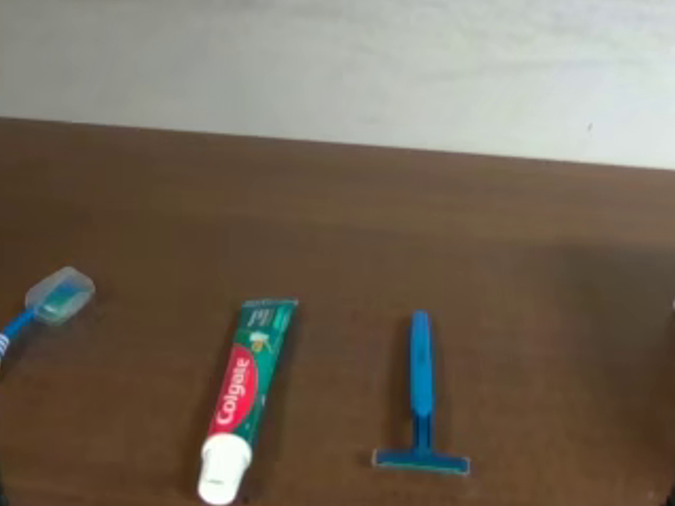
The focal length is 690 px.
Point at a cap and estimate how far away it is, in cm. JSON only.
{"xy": [227, 454], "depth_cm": 28.6}
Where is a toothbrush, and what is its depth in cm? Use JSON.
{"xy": [53, 299], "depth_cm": 38.5}
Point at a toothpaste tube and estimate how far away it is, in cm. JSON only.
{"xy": [265, 316], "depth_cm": 37.9}
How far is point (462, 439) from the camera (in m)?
0.33
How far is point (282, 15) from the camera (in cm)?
57.6
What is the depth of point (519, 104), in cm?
59.7
